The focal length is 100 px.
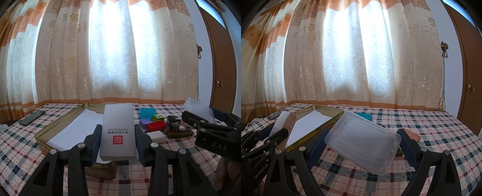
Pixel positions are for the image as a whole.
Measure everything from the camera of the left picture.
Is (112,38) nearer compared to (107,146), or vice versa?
(107,146)

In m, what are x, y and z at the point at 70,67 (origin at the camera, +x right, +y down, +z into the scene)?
(-0.298, -0.186, 0.501)

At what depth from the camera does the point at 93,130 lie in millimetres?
277

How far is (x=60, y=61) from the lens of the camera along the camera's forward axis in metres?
0.482

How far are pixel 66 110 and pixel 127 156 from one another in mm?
469

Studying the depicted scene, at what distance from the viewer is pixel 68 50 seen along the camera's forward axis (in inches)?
18.25

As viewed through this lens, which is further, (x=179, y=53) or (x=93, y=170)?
(x=179, y=53)

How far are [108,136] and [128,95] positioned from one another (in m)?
0.467

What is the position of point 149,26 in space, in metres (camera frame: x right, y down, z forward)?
(0.176, -0.422, 0.438)

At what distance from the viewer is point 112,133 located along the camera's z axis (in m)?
0.107

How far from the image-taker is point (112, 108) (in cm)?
13.4

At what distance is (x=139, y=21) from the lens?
432 millimetres

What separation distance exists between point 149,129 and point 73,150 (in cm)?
25.9

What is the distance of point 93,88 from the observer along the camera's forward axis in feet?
1.757

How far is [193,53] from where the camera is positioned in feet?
1.544

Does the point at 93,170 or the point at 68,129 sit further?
the point at 68,129

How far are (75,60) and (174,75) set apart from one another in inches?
23.54

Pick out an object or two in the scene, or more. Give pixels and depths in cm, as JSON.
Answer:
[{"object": "teal block", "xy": [147, 113], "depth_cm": 36.3}, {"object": "gold tin", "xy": [41, 133], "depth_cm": 16.9}, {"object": "long grey box", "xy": [117, 133], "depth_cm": 10.6}]
